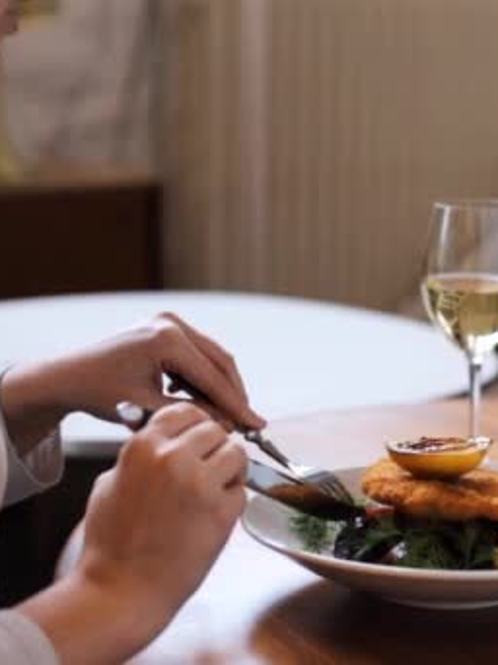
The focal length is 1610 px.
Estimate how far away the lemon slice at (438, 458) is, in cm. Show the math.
Edge pixels: (386, 450), (488, 450)
Real span ≈ 6.4 cm
Apparent span = 488 − 386 = 102 px
Distance = focal length × real span / apparent span = 1610 × 6.4 / 102 = 101.0 cm
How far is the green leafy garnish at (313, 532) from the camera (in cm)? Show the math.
Edge pixels: (289, 520), (341, 531)
Real span ≈ 3.4 cm
Apparent span = √((341 − 289)² + (531 − 520)²) = 53 px
Distance = focal length × real span / apparent span = 1610 × 3.4 / 53 = 103.3 cm
